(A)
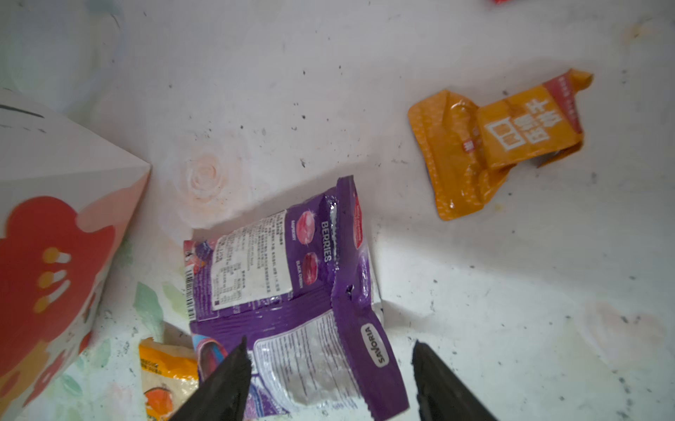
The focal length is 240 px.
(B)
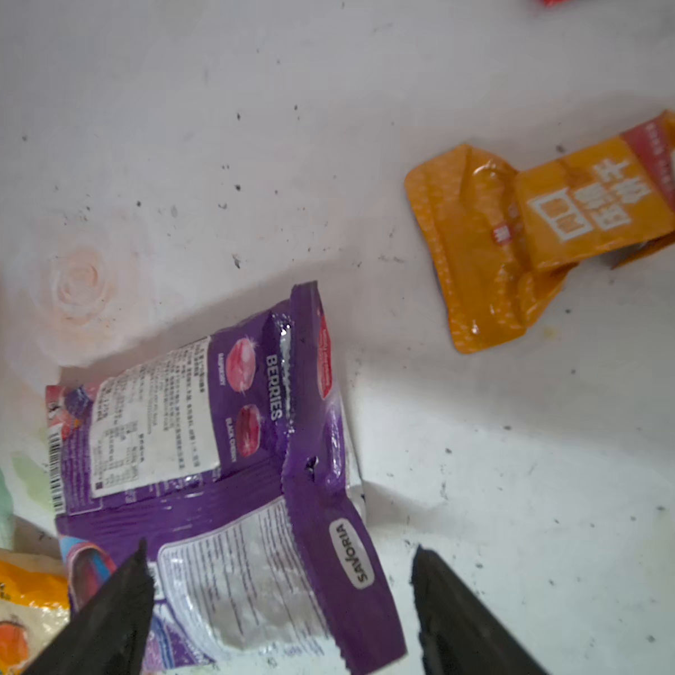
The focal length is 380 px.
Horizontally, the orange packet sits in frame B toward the right.
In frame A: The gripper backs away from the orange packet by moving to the left.
